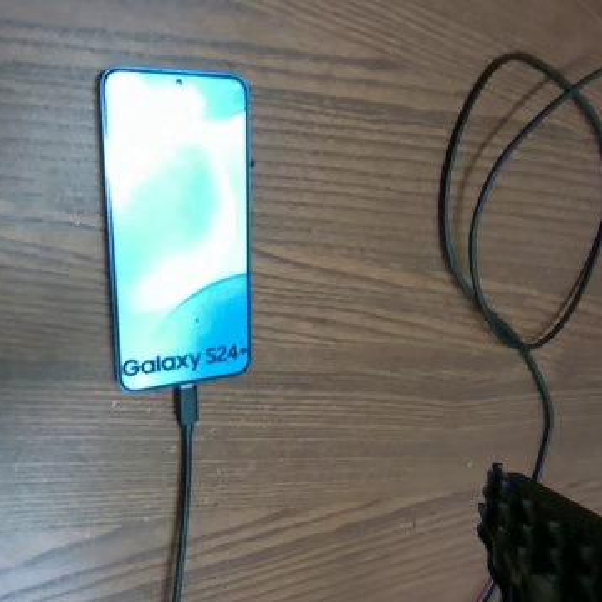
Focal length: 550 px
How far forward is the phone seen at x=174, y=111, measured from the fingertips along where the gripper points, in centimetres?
20.5 centimetres.

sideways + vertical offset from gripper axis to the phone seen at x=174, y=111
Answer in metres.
Left: 0.027 metres / up: 0.040 metres.

